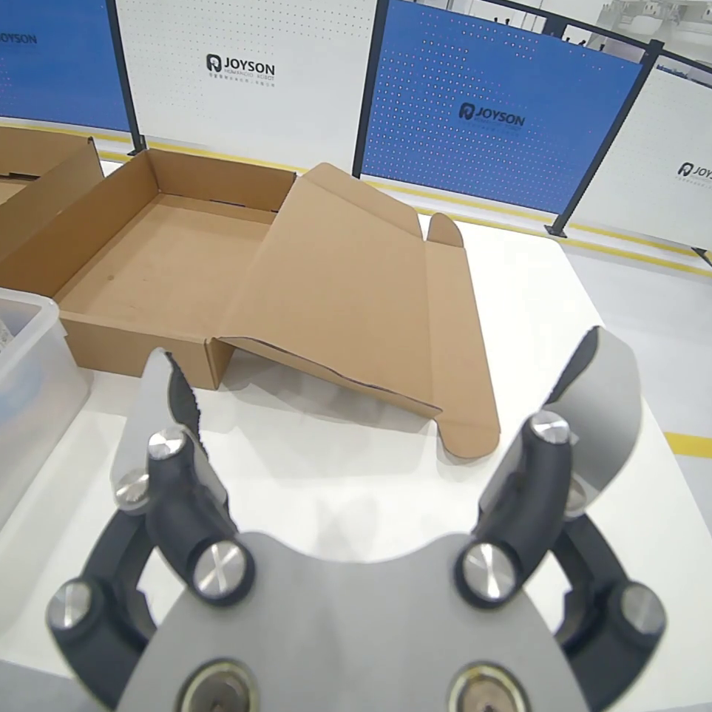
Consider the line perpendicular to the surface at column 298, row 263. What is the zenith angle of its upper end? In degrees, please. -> approx. 11 deg
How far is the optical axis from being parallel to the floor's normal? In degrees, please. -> approx. 40 deg
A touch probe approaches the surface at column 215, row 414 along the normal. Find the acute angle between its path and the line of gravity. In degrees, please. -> approx. 0 deg
